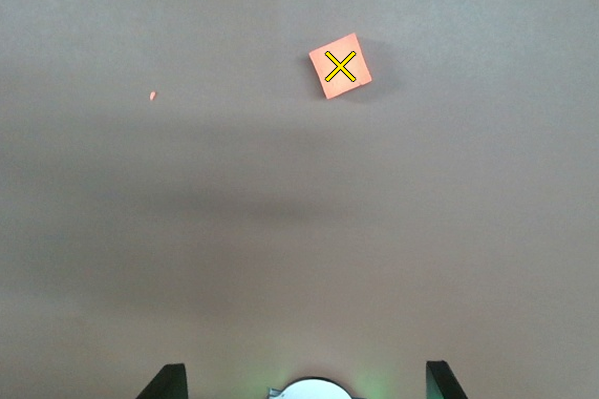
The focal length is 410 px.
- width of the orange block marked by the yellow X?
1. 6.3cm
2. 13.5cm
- 1
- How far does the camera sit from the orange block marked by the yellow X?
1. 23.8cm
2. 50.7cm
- 2
